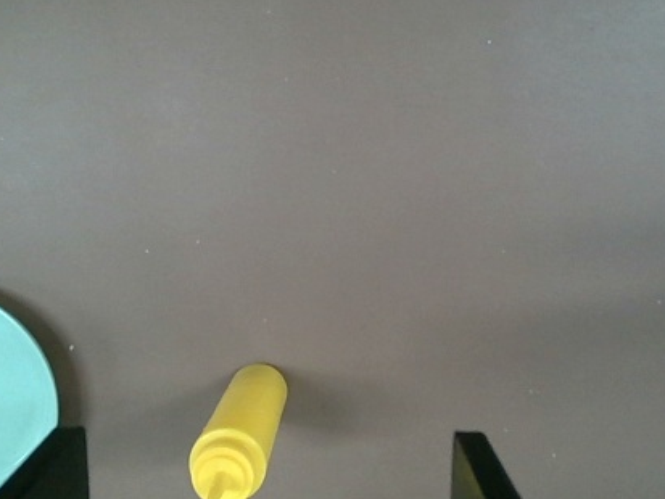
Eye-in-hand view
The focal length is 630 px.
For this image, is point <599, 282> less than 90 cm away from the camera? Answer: Yes
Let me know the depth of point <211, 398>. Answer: 52.3 cm
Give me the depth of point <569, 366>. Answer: 50.8 cm
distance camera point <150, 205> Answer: 50.1 cm
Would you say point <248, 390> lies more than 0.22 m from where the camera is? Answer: Yes
